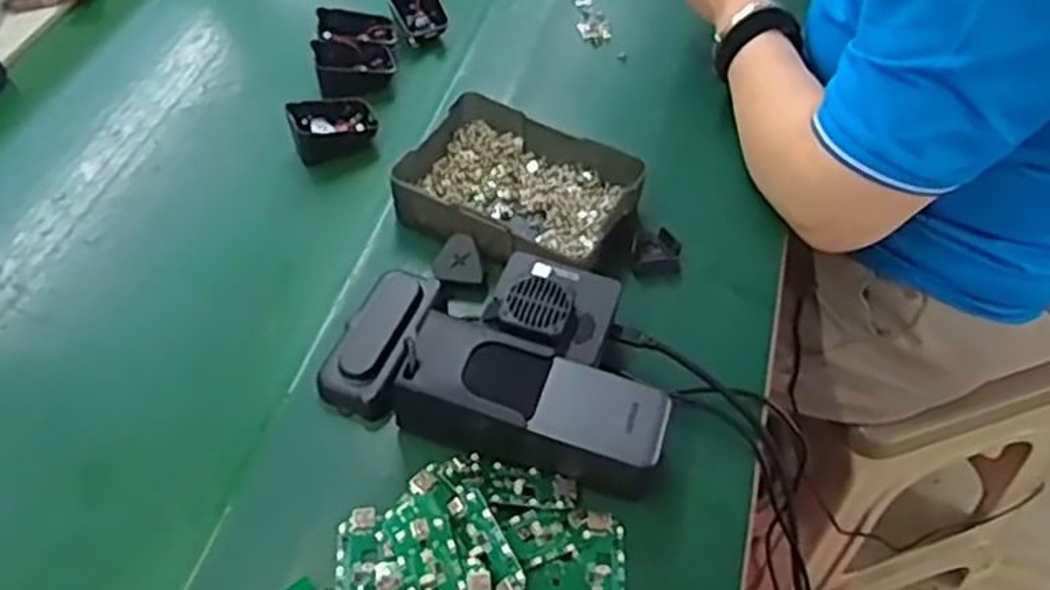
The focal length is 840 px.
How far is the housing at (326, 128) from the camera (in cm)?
68.2
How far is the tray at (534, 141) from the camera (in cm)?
62.4
